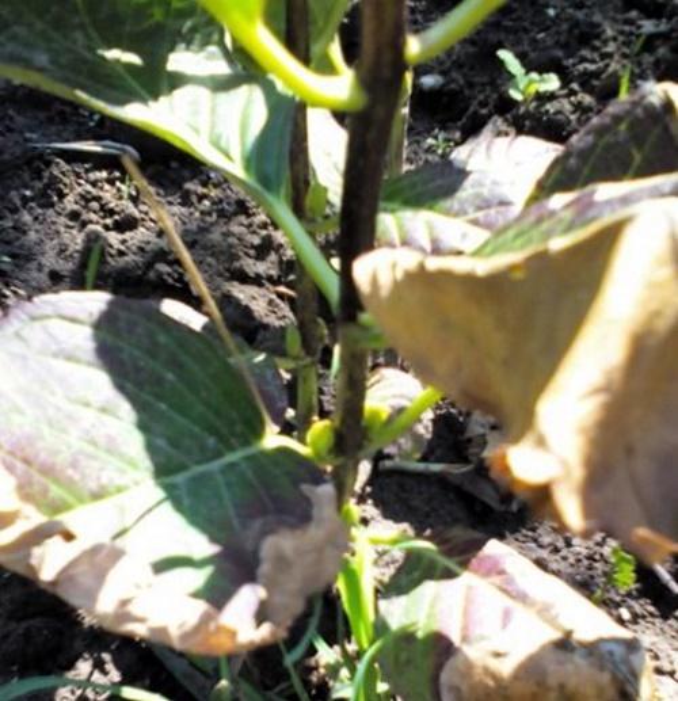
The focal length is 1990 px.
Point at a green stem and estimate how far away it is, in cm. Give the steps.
Location: (304, 248)
Endpoints: (267, 194), (338, 308)
Size in the image = sqrt((338 - 267)^2 + (308 - 194)^2) = 134 px
Physical size ≈ 3.7 cm
Distance = focal length * physical size / size in the image = 1990 * 3.7 / 134 = 54.9 cm
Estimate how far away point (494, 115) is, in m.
0.86
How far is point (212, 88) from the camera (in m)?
0.59
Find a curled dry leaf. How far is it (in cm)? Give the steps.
Location: (507, 639)
Endpoints: (380, 620), (646, 658)
Size in the image = sqrt((646 - 380)^2 + (658 - 620)^2) = 269 px
Physical size ≈ 7.9 cm
Distance = focal length * physical size / size in the image = 1990 * 7.9 / 269 = 58.4 cm
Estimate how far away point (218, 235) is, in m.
0.80
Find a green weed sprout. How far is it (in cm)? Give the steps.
Location: (526, 79)
Endpoints: (496, 54), (553, 91)
Size in the image = sqrt((553 - 496)^2 + (91 - 54)^2) = 68 px
Physical size ≈ 2.9 cm
Distance = focal length * physical size / size in the image = 1990 * 2.9 / 68 = 84.9 cm
